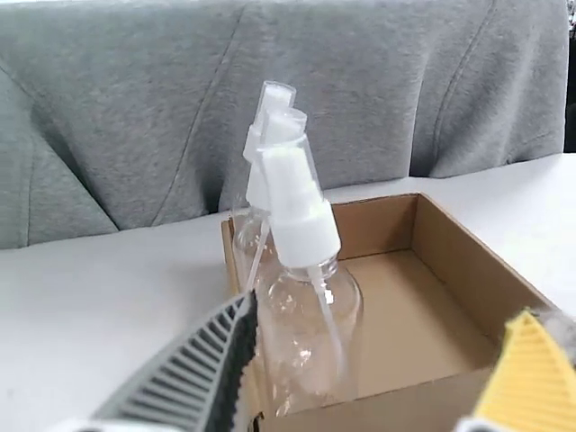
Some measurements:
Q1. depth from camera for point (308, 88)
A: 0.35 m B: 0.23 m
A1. A

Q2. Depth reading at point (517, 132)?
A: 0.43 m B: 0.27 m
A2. A

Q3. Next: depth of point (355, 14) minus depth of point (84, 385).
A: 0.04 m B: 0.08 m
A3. B

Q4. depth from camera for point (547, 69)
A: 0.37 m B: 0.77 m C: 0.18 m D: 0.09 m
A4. A

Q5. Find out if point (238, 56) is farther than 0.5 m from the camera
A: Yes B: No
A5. B

